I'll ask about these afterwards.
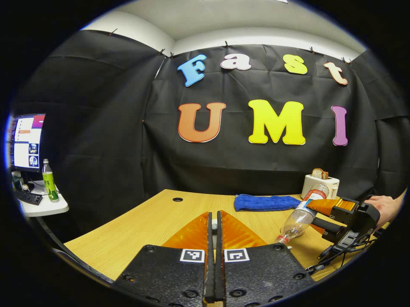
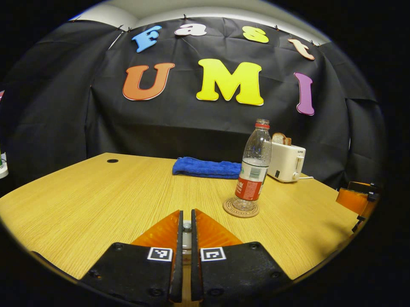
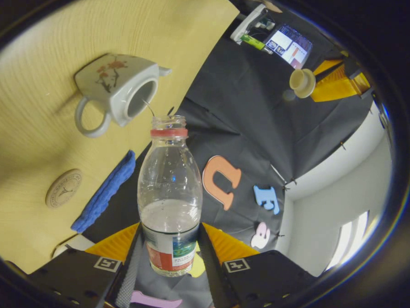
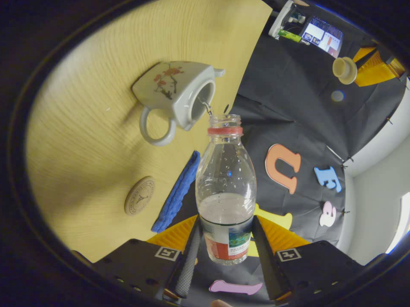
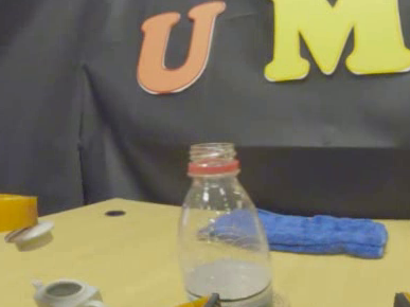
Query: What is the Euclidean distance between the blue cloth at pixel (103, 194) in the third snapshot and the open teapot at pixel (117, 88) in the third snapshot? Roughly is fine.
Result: Roughly 38 cm
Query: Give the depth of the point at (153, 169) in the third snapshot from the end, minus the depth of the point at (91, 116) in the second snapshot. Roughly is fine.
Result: -50 cm
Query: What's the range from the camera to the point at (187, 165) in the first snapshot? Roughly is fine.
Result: Roughly 81 cm
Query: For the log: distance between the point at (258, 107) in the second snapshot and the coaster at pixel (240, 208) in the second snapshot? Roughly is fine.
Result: Roughly 55 cm
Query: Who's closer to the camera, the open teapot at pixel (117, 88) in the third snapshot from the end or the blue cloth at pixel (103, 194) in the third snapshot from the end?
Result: The open teapot
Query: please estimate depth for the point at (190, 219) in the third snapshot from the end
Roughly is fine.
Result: Roughly 11 cm
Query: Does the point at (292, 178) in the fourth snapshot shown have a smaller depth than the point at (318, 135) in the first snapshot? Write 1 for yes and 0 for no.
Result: 0
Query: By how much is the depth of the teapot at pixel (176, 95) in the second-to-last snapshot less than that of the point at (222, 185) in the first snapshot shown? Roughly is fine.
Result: 68 cm
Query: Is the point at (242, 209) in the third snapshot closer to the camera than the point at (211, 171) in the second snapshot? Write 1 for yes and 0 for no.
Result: 0
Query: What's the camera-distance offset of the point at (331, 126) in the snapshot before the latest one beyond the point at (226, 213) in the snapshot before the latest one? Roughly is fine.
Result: Roughly 60 cm
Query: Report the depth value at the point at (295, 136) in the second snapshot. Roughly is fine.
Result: Roughly 63 cm
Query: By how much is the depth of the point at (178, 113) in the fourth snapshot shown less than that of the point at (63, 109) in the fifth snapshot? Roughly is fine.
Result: 116 cm
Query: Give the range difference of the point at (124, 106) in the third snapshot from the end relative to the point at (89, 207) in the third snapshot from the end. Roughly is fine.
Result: Roughly -20 cm
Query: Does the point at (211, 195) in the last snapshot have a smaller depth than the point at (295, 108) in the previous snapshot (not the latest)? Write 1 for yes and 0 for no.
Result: 1
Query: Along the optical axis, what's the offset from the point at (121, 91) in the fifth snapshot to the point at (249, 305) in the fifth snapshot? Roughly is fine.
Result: Roughly -94 cm
